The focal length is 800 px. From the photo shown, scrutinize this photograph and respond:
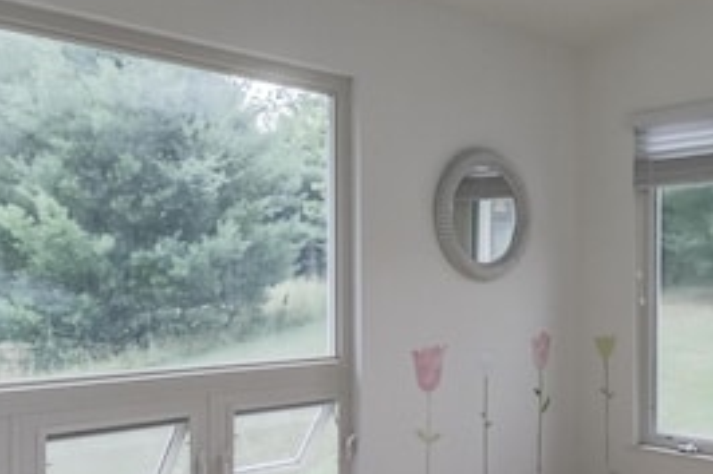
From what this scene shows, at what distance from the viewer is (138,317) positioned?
2.89 meters

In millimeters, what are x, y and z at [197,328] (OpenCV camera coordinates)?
(-549, 338, 3019)

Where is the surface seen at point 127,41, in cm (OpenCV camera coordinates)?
(-73, -65, 293)

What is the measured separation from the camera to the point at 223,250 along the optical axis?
3.08 meters

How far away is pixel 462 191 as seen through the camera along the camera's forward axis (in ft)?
12.2

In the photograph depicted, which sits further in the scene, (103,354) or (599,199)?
(599,199)

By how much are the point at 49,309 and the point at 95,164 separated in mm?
489

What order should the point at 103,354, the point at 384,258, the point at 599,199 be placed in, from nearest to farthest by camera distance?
the point at 103,354 < the point at 384,258 < the point at 599,199

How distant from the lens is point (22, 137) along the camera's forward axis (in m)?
2.73

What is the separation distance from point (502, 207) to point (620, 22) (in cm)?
112

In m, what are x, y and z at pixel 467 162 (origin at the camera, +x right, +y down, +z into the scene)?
(0.53, -0.34, 3.70)

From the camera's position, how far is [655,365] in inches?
152

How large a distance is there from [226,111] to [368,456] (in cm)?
150

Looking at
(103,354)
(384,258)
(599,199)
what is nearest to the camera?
(103,354)

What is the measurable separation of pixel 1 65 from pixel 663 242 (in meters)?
2.90

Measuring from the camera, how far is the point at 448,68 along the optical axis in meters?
3.71

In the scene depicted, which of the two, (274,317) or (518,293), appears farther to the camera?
(518,293)

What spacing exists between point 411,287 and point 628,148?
1403 millimetres

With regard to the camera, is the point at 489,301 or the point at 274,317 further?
the point at 489,301

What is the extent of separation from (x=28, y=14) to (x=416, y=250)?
1662 millimetres

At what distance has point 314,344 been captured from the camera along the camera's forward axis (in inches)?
131

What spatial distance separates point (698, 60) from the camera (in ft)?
11.9

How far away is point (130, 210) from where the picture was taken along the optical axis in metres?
2.88
